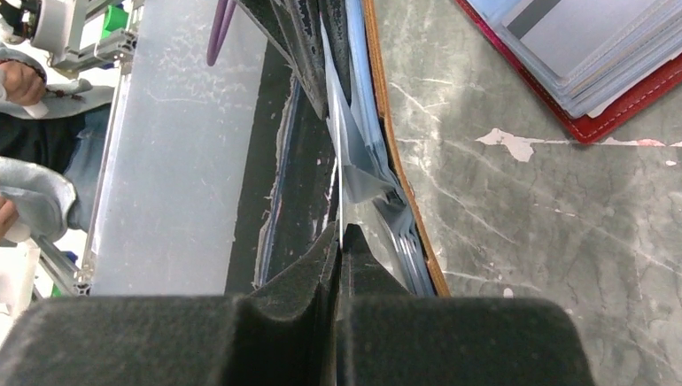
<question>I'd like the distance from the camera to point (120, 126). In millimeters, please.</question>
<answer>640 millimeters</answer>
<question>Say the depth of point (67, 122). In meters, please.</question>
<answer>0.908 meters</answer>
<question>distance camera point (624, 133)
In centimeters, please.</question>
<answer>17.3 centimeters</answer>
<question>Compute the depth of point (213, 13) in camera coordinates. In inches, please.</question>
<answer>18.4 inches</answer>
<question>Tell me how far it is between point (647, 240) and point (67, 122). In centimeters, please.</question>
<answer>108.5 centimeters</answer>
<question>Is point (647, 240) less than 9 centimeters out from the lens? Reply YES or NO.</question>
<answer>NO</answer>
